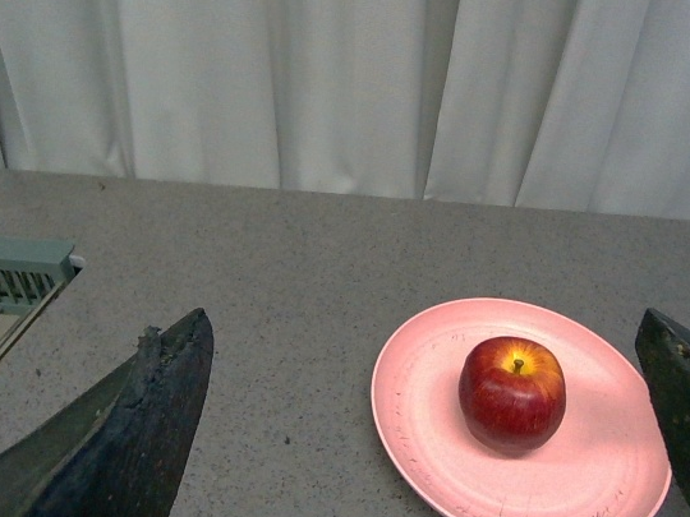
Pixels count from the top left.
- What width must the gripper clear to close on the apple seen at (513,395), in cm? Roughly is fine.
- 7cm
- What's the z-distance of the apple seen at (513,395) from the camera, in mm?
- 349mm
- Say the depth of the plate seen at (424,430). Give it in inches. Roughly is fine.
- 16in
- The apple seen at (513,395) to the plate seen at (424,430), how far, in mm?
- 84mm
